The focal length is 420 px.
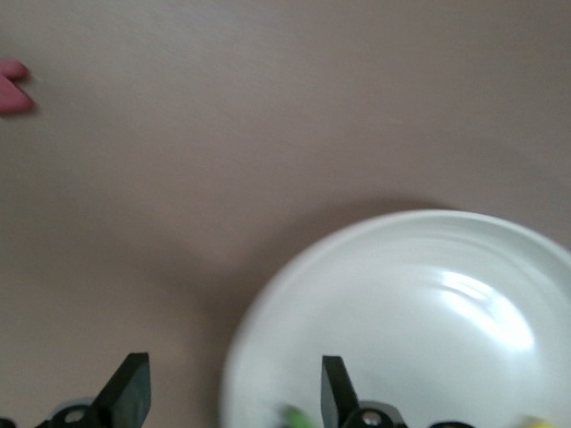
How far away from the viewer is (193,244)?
0.735 ft

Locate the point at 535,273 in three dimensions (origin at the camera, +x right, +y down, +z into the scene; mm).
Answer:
(123, 29, 211)

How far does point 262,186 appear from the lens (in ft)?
0.730

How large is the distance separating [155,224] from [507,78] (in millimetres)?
197

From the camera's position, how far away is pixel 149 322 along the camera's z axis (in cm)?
22.7

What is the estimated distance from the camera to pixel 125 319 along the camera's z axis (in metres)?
0.226

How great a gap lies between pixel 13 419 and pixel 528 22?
35.1 centimetres

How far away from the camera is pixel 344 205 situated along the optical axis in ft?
0.733

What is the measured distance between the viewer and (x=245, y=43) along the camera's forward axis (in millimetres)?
217

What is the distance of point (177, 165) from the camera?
22.1cm

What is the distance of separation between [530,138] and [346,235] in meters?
0.111

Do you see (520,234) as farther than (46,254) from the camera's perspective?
No

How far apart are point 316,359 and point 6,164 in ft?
0.643

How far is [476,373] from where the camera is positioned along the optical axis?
225 millimetres

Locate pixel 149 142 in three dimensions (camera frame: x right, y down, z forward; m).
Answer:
(-0.072, -0.038, 0.220)

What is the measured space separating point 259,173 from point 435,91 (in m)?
0.099

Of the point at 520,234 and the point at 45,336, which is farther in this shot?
the point at 45,336

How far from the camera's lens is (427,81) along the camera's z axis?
22.0 cm

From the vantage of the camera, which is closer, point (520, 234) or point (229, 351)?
point (520, 234)

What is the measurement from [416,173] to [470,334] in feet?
0.293

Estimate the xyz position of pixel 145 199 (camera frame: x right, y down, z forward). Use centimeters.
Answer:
(-7.5, -0.8, 22.2)
